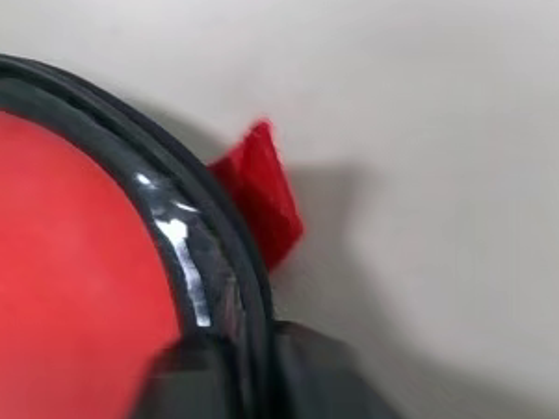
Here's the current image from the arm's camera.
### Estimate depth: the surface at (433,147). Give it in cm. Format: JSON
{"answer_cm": 13.2}

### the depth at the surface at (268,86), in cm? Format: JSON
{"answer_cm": 14.4}

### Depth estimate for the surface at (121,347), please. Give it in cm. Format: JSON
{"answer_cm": 10.1}

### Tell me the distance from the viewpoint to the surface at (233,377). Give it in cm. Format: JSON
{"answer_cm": 8.0}

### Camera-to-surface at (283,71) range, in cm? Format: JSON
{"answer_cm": 14.5}

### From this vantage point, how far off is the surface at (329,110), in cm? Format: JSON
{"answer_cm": 13.8}

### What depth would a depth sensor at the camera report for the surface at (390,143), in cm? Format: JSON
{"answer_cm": 13.3}

